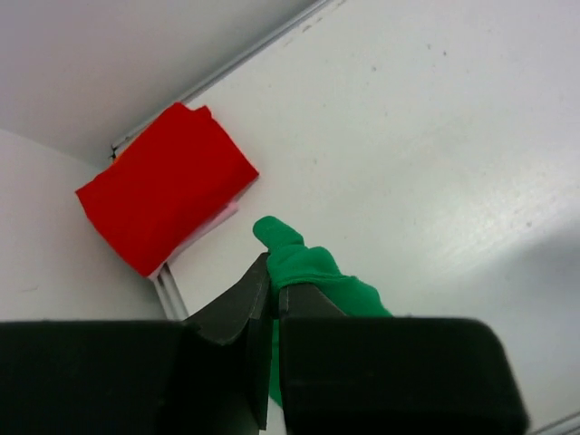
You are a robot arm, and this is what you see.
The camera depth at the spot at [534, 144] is 479 mm.
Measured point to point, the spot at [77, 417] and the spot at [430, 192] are 526 mm apart.
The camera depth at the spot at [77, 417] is 29 mm.
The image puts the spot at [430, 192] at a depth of 506 mm.
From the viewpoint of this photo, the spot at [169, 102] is 712 mm away.
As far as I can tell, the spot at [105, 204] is 559 mm from the camera.
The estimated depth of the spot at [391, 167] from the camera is 528 mm.
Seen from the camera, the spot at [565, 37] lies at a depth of 493 mm.
